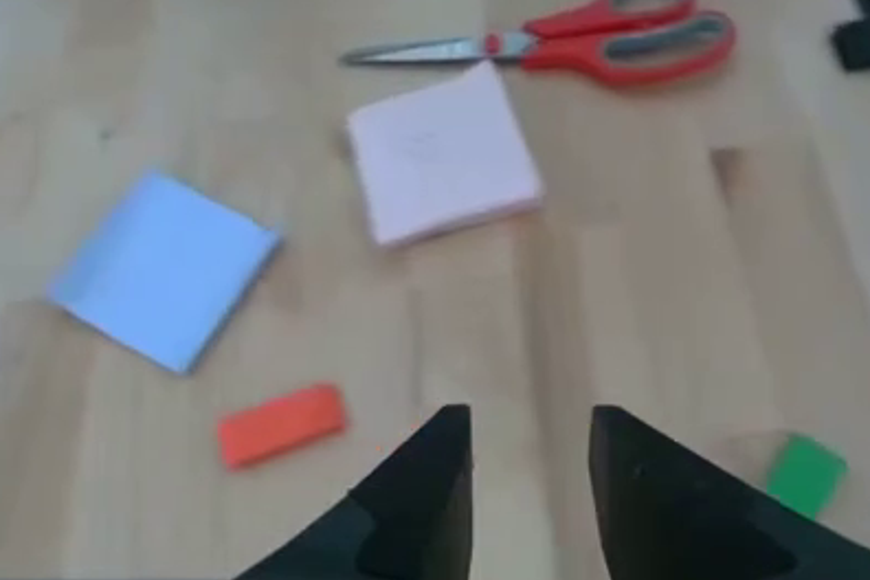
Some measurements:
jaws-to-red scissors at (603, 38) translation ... right by 5.4 centimeters; up by 6.5 centimeters; forward by 27.5 centimeters
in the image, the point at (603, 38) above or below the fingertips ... above
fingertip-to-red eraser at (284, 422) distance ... 19.1 centimeters
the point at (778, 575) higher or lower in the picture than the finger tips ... lower
